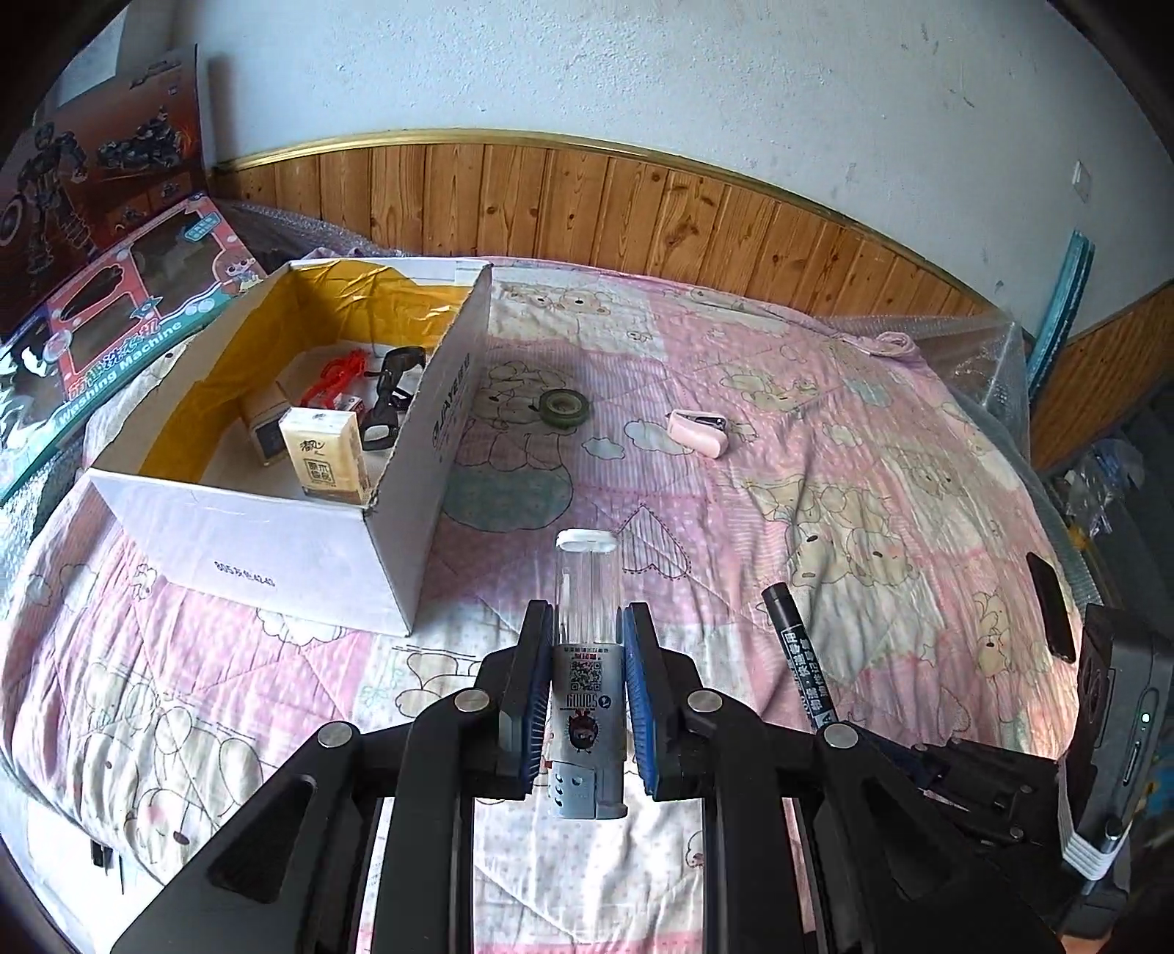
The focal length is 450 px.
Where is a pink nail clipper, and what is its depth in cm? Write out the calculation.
Position in the image: (699, 431)
Edge pixels: (666, 430), (728, 437)
Apparent size = sqrt((728 - 666)^2 + (437 - 430)^2) = 62 px
True size: about 5.9 cm
Distance = focal length * true size / apparent size = 450 * 5.9 / 62 = 42.8 cm
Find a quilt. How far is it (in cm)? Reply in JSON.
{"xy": [844, 470], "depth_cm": 44.7}
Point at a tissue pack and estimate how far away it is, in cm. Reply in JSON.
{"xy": [327, 456], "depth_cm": 27.3}
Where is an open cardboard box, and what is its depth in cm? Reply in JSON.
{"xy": [419, 470], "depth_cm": 24.3}
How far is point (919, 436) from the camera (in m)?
0.550
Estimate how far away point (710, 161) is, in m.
0.526
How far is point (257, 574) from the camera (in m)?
0.213
